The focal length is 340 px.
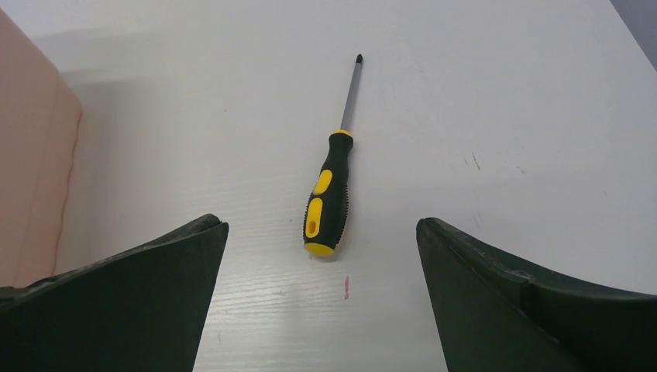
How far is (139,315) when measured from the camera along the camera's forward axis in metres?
0.08

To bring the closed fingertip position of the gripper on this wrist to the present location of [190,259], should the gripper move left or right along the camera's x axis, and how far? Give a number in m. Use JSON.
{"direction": "left", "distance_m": 0.043}

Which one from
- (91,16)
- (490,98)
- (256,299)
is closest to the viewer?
(256,299)

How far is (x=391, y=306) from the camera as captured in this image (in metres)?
0.23

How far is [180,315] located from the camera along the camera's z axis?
0.11 meters

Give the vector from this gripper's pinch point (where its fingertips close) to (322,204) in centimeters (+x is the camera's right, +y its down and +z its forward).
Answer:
(0.0, -0.4, 8.2)

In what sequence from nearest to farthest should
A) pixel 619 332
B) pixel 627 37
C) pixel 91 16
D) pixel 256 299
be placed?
pixel 619 332 < pixel 256 299 < pixel 627 37 < pixel 91 16

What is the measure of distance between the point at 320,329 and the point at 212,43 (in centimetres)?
29.7

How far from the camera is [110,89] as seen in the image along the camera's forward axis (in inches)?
12.88

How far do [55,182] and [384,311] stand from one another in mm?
271

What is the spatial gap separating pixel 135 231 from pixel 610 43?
45.7cm

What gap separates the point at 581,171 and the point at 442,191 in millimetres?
112

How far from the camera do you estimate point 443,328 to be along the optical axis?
119mm

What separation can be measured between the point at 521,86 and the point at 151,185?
0.34m

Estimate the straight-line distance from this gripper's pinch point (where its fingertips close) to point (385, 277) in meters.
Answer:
0.11

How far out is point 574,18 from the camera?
0.33 meters

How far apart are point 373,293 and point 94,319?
188 mm

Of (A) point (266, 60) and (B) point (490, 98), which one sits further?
(A) point (266, 60)

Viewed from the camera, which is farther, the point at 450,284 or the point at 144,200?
the point at 144,200

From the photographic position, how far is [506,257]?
0.10 m

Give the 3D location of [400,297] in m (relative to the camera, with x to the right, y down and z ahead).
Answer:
(0.051, 0.077, 0.228)

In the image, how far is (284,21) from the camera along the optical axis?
0.35m

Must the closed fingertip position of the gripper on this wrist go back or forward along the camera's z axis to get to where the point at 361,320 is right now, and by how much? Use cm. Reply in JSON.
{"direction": "forward", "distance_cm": 7.4}

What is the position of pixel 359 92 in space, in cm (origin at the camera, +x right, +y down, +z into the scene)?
(3.1, -8.4, 30.7)

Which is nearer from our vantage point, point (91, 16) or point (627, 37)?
point (627, 37)

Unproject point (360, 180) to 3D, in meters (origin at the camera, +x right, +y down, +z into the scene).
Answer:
(0.028, -0.004, 0.268)

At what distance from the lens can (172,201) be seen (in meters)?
0.27
